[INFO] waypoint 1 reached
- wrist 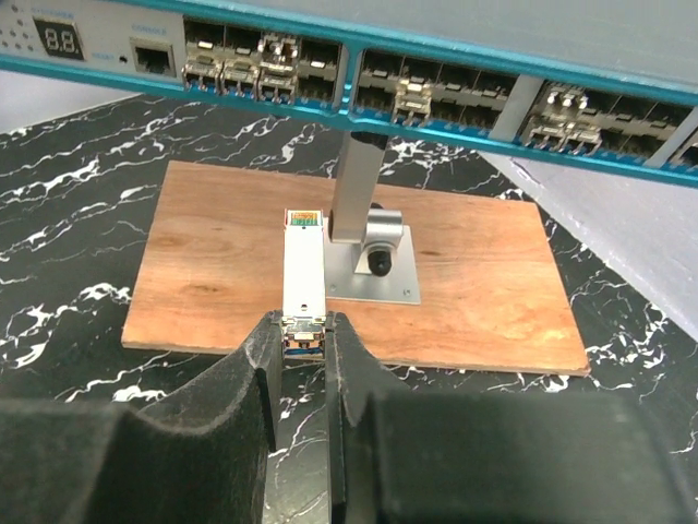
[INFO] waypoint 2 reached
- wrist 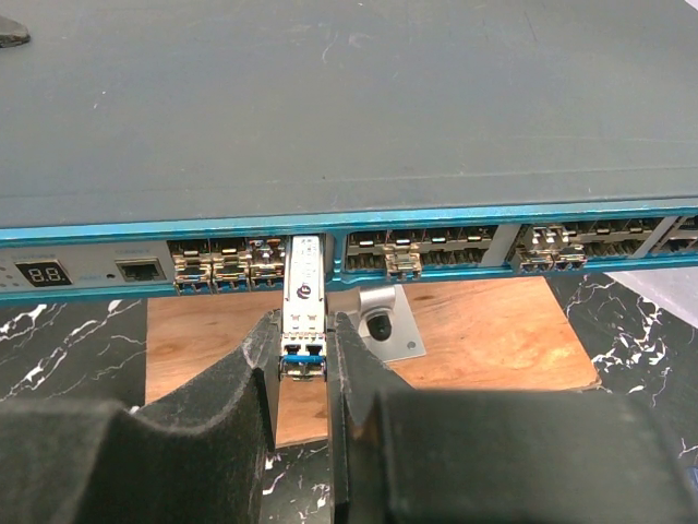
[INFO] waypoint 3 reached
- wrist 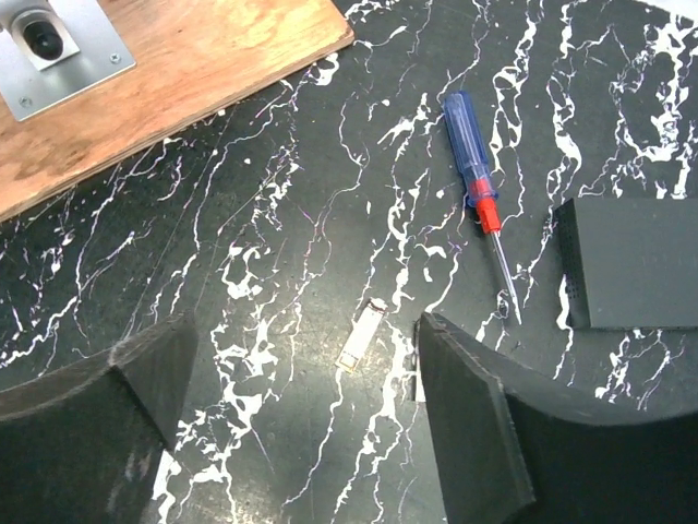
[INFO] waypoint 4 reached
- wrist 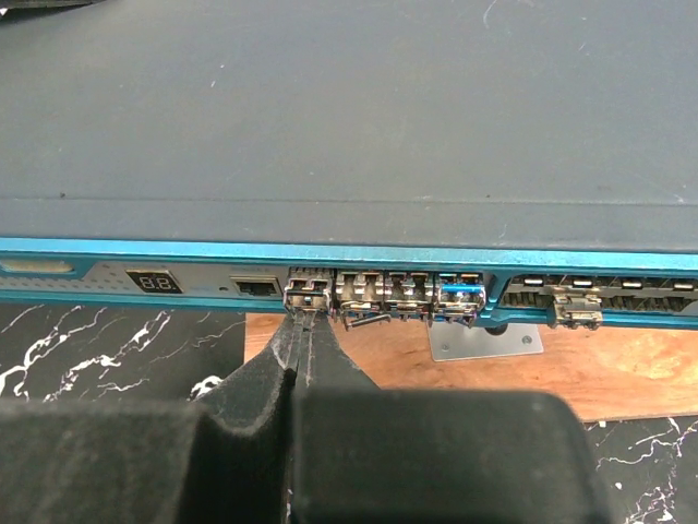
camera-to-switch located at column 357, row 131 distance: 15.8 cm.
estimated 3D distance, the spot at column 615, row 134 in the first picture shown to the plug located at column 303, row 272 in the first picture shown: 14.1 cm.
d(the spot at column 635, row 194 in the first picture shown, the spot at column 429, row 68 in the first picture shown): 46.8 cm.
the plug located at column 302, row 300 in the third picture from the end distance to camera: 14.7 cm.
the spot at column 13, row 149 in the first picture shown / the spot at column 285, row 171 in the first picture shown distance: 29.9 cm.
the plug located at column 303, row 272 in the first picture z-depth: 15.2 cm.
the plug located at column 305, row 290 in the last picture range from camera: 14.2 cm.
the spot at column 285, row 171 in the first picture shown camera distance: 55.8 cm.
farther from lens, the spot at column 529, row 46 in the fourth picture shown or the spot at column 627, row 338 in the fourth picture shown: The spot at column 627, row 338 in the fourth picture shown.
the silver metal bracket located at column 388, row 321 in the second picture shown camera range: 44.6 cm.
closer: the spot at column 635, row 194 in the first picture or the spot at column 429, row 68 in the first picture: The spot at column 429, row 68 in the first picture.
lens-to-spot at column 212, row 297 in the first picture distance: 42.9 cm.
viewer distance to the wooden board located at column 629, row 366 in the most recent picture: 42.3 cm.
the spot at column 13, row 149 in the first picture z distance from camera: 50.0 cm.
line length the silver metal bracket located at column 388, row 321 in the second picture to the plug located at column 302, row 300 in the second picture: 30.7 cm.
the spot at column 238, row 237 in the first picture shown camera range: 47.3 cm.
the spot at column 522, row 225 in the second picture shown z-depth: 18.4 cm.
